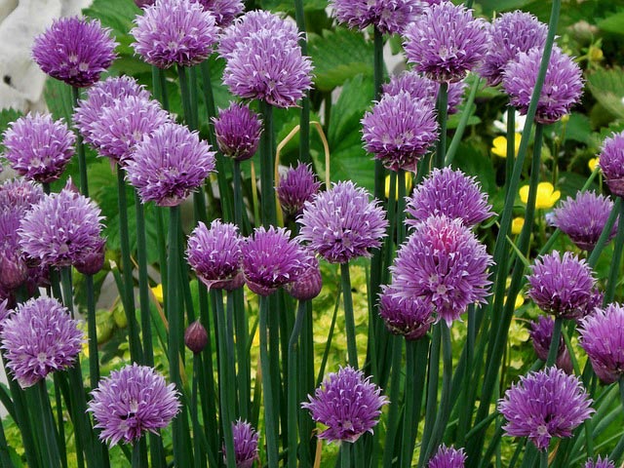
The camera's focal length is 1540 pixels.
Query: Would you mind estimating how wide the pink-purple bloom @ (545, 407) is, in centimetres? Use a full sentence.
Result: Measured across, the pink-purple bloom @ (545, 407) comes to 2.9 cm.
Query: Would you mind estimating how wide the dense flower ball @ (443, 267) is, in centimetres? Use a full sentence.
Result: Measured across, the dense flower ball @ (443, 267) comes to 3.1 cm.
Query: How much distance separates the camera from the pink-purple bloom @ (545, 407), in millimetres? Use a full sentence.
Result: From the viewpoint of this photo, the pink-purple bloom @ (545, 407) is 517 mm away.
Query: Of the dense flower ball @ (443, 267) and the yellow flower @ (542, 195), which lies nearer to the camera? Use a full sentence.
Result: Checking the dense flower ball @ (443, 267) against the yellow flower @ (542, 195), the one with less depth is the dense flower ball.
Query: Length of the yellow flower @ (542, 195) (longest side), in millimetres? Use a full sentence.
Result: The physical length of the yellow flower @ (542, 195) comes to roughly 24 mm.
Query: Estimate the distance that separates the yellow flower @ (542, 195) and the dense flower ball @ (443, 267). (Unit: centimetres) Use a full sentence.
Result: The segment joining the yellow flower @ (542, 195) and the dense flower ball @ (443, 267) has a length of 44.7 cm.
